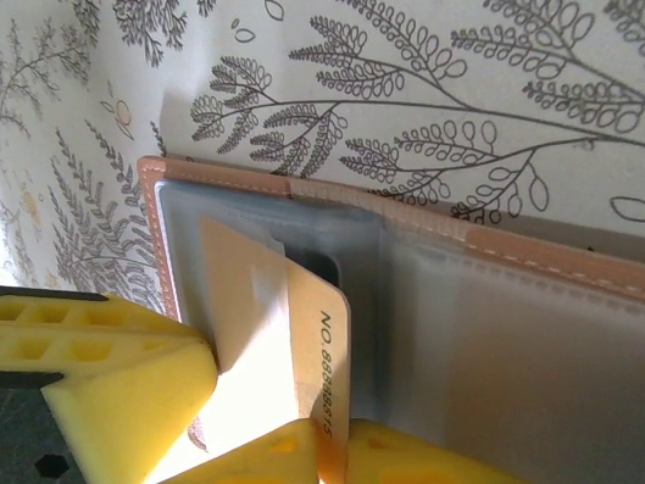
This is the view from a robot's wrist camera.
Question: Work out how far the card seen at 267,335 is from the camera's viewpoint. (Unit: cm) Format: JSON
Answer: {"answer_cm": 10.3}

Question: What distance is there between the holder seen at 543,262 and the card seen at 267,335, in cm? Format: JSON
Answer: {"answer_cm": 5.9}

Question: Estimate how far from the lens the holder seen at 543,262 is. (Unit: cm) Format: JSON
Answer: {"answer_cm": 6.7}

Question: the depth at the spot at 134,472, in cm? Format: JSON
Answer: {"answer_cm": 10.5}

Question: What's the distance from my viewpoint to the spot at 73,483, in cm? Format: JSON
Answer: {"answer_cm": 9.8}

Question: If you stretched a string from the spot at 407,3 straight to the spot at 134,472, how long would it be, in cm? Format: JSON
Answer: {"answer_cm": 10.9}

Question: how far away is the spot at 366,171 from the camera in this shot
(Unit: cm) Format: JSON
Answer: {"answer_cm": 8.9}

